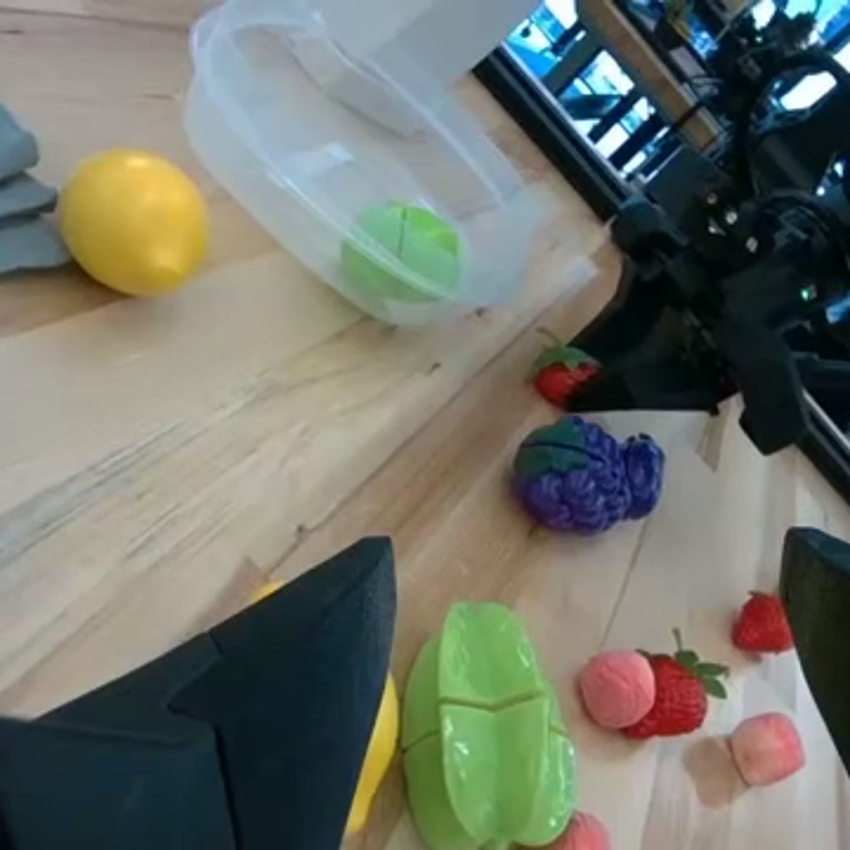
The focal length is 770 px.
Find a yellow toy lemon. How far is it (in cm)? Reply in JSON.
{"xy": [133, 211], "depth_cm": 23.0}
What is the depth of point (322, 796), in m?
0.079
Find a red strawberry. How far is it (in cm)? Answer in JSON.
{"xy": [688, 676], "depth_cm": 31.2}
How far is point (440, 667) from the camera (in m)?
0.221
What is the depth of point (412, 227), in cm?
31.7
